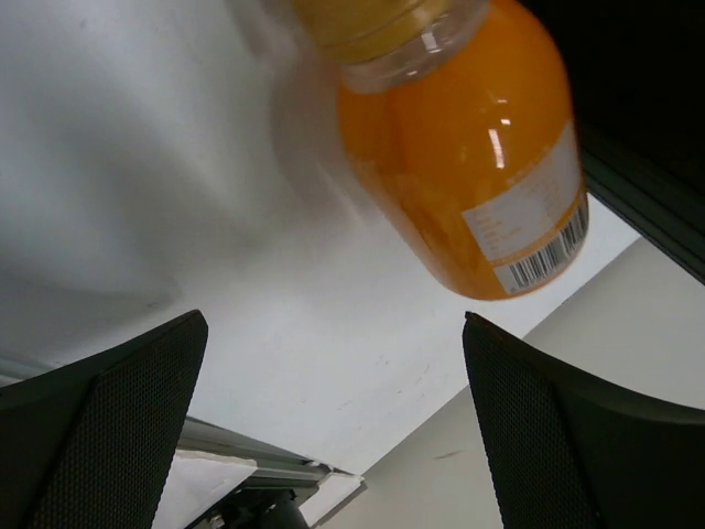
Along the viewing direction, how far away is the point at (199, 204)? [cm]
Somewhere near 13.4 cm.
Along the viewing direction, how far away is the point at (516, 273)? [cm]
Somewhere near 13.3 cm.
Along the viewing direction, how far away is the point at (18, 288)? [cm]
Somewhere near 11.8 cm.
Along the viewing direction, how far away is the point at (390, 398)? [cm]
Somewhere near 43.9 cm.
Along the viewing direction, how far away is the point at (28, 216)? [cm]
Somewhere near 10.6 cm.
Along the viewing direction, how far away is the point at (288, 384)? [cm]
Somewhere near 26.7 cm.
